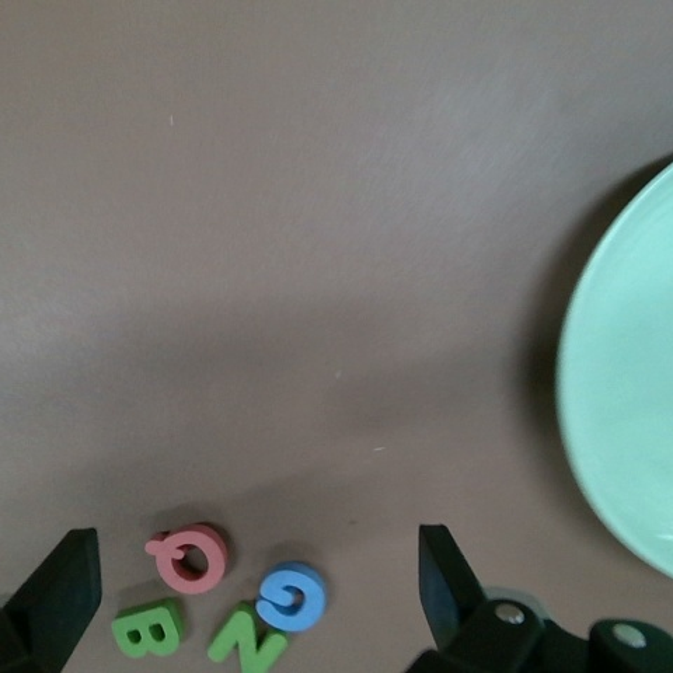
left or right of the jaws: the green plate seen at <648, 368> Easy: right.
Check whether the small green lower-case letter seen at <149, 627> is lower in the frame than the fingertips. Yes.
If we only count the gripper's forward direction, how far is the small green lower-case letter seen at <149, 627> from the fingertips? 8.9 centimetres in the pointing direction.
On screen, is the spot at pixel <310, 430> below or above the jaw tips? In the 2D image, the spot at pixel <310, 430> is above the jaw tips.
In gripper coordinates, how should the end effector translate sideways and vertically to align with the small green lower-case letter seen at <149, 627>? Go 5.9 centimetres to the left and 9.2 centimetres down.
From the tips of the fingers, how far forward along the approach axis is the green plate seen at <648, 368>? 7.2 centimetres ahead.
